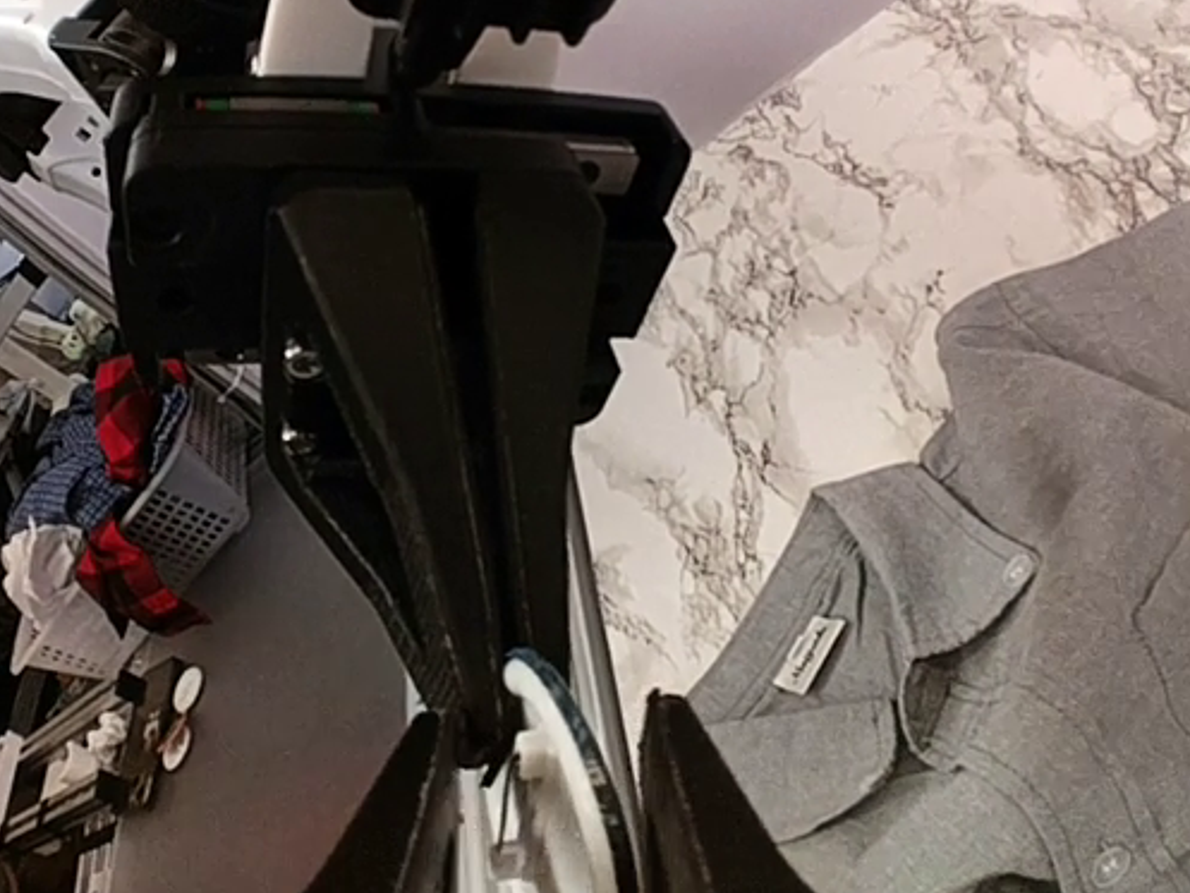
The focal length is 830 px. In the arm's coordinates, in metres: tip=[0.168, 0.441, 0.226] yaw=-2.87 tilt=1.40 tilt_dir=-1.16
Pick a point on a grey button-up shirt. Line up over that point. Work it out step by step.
Grey button-up shirt: pixel (1059, 707)
Spot straight below the gripper: (541, 743)
Offset right in the image ≈ 0.054 m
Offset up in the image ≈ 0.021 m
Image right, in the arm's axes = (cos(yaw), sin(yaw)) = (cos(-2.87), sin(-2.87)) = (-0.963, -0.268)
Image up, in the arm's axes = (-sin(yaw), cos(yaw)) = (0.268, -0.963)
Move = offset right * image right + offset up * image up = 0.054 * (-0.963, -0.268) + 0.021 * (0.268, -0.963) = (-0.046, -0.035) m
New position = tip + move = (0.168, 0.441) + (-0.046, -0.035) = (0.122, 0.406) m
Distance to move = sqrt((-0.046)^2 + (-0.035)^2) = 0.058 m
Lined up before moving (within 0.02 m)? 0.058 >= 0.02, so no
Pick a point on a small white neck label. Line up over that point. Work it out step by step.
Small white neck label: pixel (808, 654)
Spot straight below the gripper: (541, 743)
Offset right in the image ≈ -0.030 m (measured in the arm's xy plane; from this camera angle, the point appears right of the landing spot)
Offset up in the image ≈ 0.103 m
Image right, in the arm's axes = (cos(yaw), sin(yaw)) = (cos(-2.87), sin(-2.87)) = (-0.963, -0.268)
Image up, in the arm's axes = (-sin(yaw), cos(yaw)) = (0.268, -0.963)
Move = offset right * image right + offset up * image up = -0.030 * (-0.963, -0.268) + 0.103 * (0.268, -0.963) = (0.056, -0.091) m
New position = tip + move = (0.168, 0.441) + (0.056, -0.091) = (0.224, 0.350) m
Distance to move = sqrt(0.056^2 + (-0.091)^2) = 0.107 m
Lined up before moving (within 0.02 m)? 0.107 >= 0.02, so no
